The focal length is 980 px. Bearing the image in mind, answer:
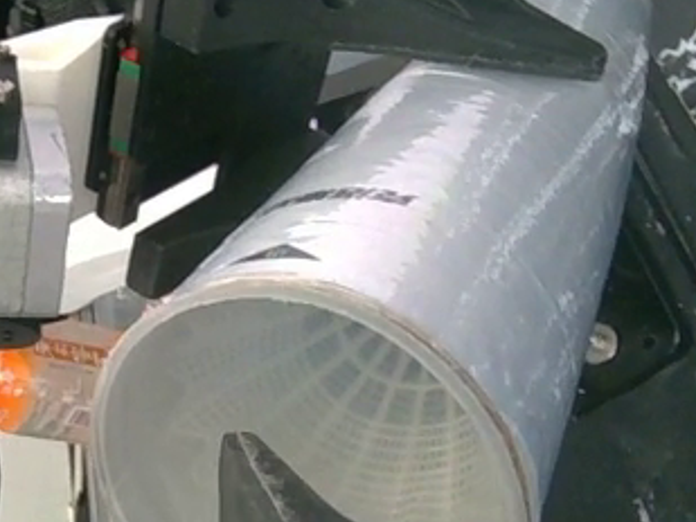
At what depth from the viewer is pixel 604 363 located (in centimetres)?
48.2

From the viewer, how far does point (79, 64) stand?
238 mm

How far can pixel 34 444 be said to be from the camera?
8.512 feet

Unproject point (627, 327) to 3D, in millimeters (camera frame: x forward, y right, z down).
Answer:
(478, 121, 31)

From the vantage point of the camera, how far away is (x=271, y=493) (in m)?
0.111

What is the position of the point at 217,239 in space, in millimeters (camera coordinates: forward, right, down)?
(277, -38, -6)

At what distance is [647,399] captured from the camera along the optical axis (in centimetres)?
47.1

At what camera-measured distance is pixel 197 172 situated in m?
0.289

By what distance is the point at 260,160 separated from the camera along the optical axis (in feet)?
1.008

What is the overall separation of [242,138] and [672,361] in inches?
9.95

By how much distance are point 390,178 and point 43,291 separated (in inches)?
3.43

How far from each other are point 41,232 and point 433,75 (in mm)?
109

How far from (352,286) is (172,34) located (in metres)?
0.116

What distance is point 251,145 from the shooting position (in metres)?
0.305

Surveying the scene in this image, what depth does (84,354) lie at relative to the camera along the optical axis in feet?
2.570

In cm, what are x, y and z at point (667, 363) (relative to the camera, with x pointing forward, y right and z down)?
(46.6, 13.5, 4.6)
